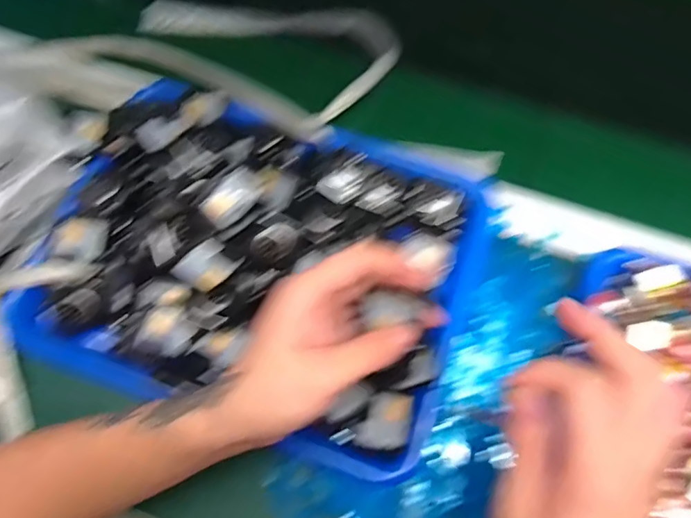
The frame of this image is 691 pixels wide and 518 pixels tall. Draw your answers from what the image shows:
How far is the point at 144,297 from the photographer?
0.382 meters

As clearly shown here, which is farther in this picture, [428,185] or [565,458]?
[428,185]

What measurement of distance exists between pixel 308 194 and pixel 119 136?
173 millimetres

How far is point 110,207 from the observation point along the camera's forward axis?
407 mm

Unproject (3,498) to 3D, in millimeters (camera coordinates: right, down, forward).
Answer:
(-199, 139, 302)

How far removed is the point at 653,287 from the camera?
36.2 centimetres

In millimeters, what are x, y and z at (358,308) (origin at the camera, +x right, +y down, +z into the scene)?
(8, 30, 305)

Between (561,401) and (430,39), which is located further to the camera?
(430,39)

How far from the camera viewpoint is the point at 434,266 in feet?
1.342

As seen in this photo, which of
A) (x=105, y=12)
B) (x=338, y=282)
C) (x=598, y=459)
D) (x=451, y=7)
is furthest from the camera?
(x=105, y=12)

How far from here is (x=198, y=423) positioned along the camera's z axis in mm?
271

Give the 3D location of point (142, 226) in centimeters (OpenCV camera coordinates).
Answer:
(-15.8, -2.5, 40.1)

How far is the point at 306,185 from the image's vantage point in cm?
39.6

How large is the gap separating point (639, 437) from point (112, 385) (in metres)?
0.378

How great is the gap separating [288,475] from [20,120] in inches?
12.99

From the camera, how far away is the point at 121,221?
16.00 inches

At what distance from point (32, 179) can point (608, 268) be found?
17.55 inches

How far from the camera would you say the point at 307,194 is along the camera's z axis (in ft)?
1.302

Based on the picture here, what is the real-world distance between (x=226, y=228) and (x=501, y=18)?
0.453 m

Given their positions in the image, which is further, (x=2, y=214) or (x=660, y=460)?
(x=2, y=214)

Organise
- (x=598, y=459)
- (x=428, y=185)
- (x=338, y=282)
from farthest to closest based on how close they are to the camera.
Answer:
(x=428, y=185), (x=338, y=282), (x=598, y=459)

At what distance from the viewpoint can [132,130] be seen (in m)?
0.418

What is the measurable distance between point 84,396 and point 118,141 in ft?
0.690
